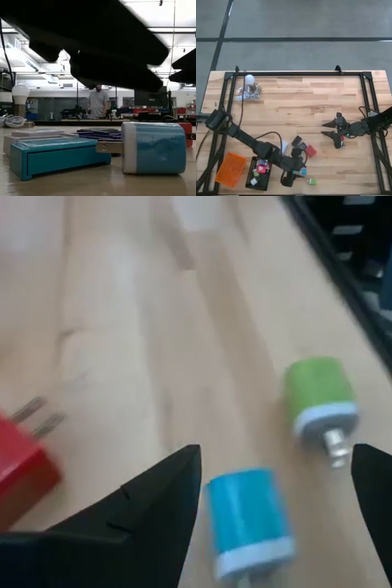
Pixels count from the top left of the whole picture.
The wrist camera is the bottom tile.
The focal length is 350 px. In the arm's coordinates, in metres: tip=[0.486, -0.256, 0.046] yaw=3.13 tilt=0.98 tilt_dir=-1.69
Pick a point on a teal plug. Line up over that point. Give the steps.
Teal plug: pixel (247, 516)
Going straight down, the gripper lands at: (262, 493)
Error right in the image ≈ -0.006 m
Error up in the image ≈ -0.009 m
Image right, in the arm's axes = (cos(yaw), sin(yaw)) = (cos(3.13), sin(3.13)) = (-1.000, 0.012)
Image up, in the arm's axes = (-sin(yaw), cos(yaw)) = (-0.012, -1.000)
Move = error right · image right + error up · image up = -0.006 · (-1.000, 0.012) + (-0.009) · (-0.012, -1.000) = (0.006, 0.009) m
Goal = tip + move = (0.486, -0.256) + (0.006, 0.009) = (0.492, -0.247) m
Length of the move = √(0.006² + 0.009²) = 0.011 m
Lined up to begin with (within 0.02 m)? 0.011 < 0.02, so yes
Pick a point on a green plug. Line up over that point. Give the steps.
Green plug: pixel (320, 403)
Going straight down, the gripper lands at: (262, 493)
Error right in the image ≈ 0.028 m
Error up in the image ≈ 0.042 m
Image right, in the arm's axes = (cos(yaw), sin(yaw)) = (cos(3.13), sin(3.13)) = (-1.000, 0.012)
Image up, in the arm's axes = (-sin(yaw), cos(yaw)) = (-0.012, -1.000)
Move = error right · image right + error up · image up = 0.028 · (-1.000, 0.012) + 0.042 · (-0.012, -1.000) = (-0.029, -0.042) m
Goal = tip + move = (0.486, -0.256) + (-0.029, -0.042) = (0.457, -0.298) m
Length of the move = √((-0.029)² + (-0.042)²) = 0.051 m
Lined up to begin with (within 0.02 m)? 0.051 ≥ 0.02, so no
